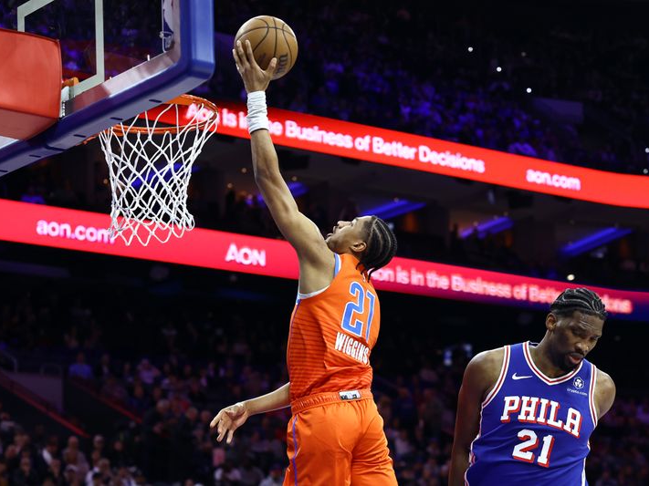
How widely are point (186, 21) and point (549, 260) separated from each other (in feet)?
129

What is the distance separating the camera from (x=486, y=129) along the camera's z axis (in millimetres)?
38746

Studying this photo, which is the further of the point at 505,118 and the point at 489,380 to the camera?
the point at 505,118

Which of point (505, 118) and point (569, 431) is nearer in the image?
point (569, 431)

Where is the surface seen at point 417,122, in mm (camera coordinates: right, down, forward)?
(1705, -2206, 36299)

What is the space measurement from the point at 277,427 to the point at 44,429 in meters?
3.80

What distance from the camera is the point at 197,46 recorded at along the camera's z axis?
8.00 m

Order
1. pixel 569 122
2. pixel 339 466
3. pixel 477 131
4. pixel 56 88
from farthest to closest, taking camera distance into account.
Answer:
1. pixel 569 122
2. pixel 477 131
3. pixel 56 88
4. pixel 339 466

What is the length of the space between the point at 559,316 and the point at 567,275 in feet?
107

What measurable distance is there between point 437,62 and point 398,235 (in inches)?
149

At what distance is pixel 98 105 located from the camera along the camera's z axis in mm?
8836

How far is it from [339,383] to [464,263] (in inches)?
1153

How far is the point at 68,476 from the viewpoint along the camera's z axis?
20.5 metres

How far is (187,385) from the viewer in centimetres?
2813

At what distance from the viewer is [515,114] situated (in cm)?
4105

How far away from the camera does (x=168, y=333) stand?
3241 centimetres

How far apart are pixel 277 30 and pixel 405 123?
27.6m

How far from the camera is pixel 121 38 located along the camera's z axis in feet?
29.6

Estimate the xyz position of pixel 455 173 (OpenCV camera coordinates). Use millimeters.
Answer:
(2382, -1266, 36177)

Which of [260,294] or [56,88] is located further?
[260,294]

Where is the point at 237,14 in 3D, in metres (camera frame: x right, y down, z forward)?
(-1.64, -4.33, 37.49)

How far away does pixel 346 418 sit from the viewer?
783 centimetres

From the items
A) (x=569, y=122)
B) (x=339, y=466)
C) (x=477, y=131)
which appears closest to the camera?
(x=339, y=466)
